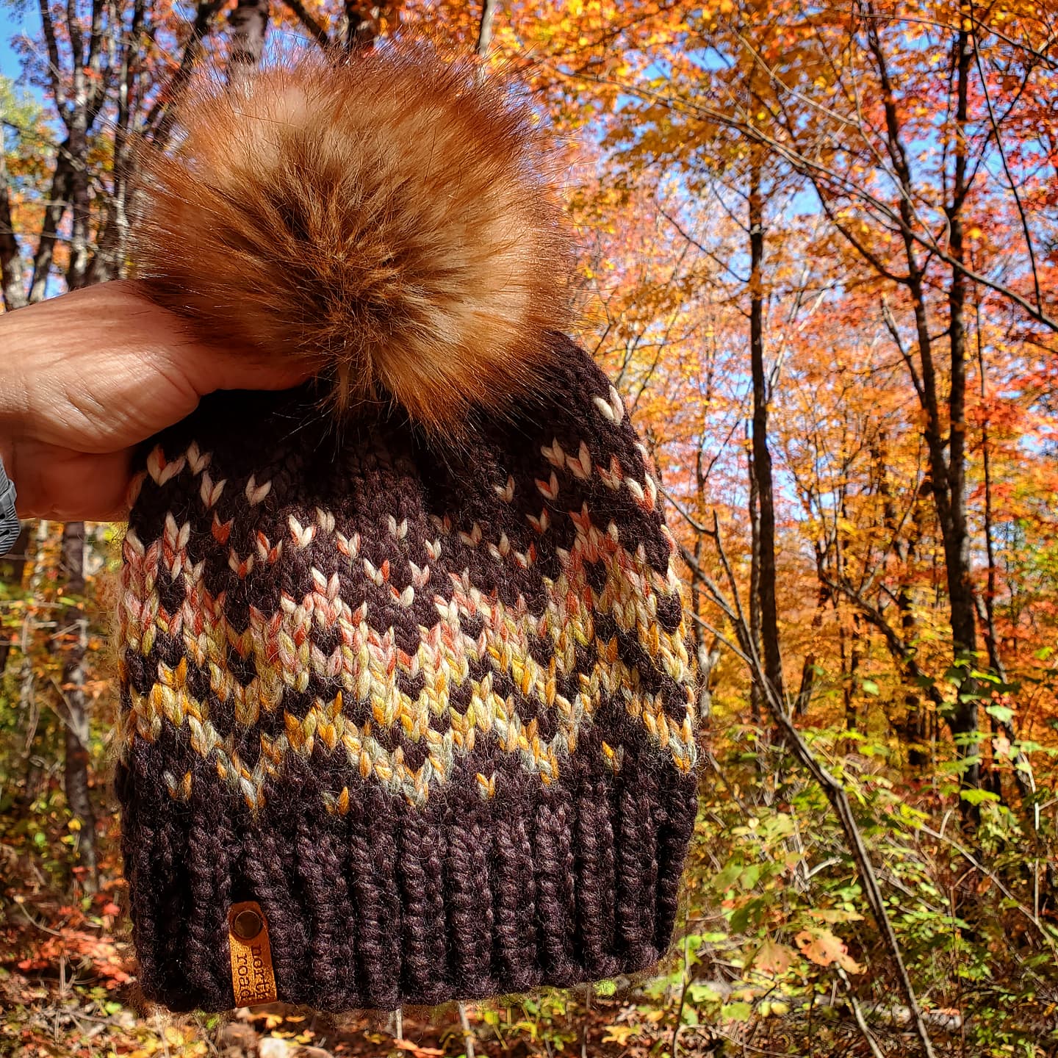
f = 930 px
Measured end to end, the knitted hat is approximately 0.342 m.
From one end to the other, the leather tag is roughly 0.035 m.
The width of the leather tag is 0.014 m.
